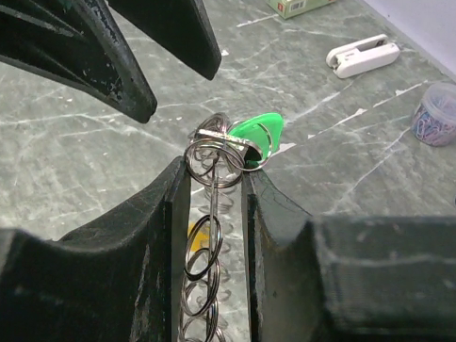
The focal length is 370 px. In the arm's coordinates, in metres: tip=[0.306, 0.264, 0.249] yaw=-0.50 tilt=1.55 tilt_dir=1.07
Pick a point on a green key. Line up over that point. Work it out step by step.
Green key: pixel (249, 130)
Where the gripper would land: (224, 162)
Offset right in the picture ≈ 0.007 m
Offset up in the picture ≈ -0.002 m
Picture right, in the arm's axes = (cos(yaw), sin(yaw)) = (cos(-0.50), sin(-0.50)) = (0.878, -0.479)
Picture up, in the arm's axes = (-sin(yaw), cos(yaw)) = (0.479, 0.878)
Move = offset right · picture right + offset up · picture up = 0.007 · (0.878, -0.479) + (-0.002) · (0.479, 0.878) = (0.005, -0.005) m
Target = tip + move = (0.306, 0.264) + (0.005, -0.005) = (0.311, 0.259) m
Length of the move = √(0.005² + (-0.005)²) = 0.007 m
Lined up to begin with (within 0.02 m)? 0.007 < 0.02, so yes
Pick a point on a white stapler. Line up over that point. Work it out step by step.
White stapler: pixel (351, 59)
Where the gripper would land: (224, 162)
Offset right in the picture ≈ 0.175 m
Offset up in the picture ≈ 0.303 m
Picture right, in the arm's axes = (cos(yaw), sin(yaw)) = (cos(-0.50), sin(-0.50)) = (0.878, -0.479)
Picture up, in the arm's axes = (-sin(yaw), cos(yaw)) = (0.479, 0.878)
Move = offset right · picture right + offset up · picture up = 0.175 · (0.878, -0.479) + 0.303 · (0.479, 0.878) = (0.299, 0.182) m
Target = tip + move = (0.306, 0.264) + (0.299, 0.182) = (0.605, 0.446) m
Length of the move = √(0.299² + 0.182²) = 0.350 m
Lined up to begin with (within 0.02 m)? 0.350 ≥ 0.02, so no
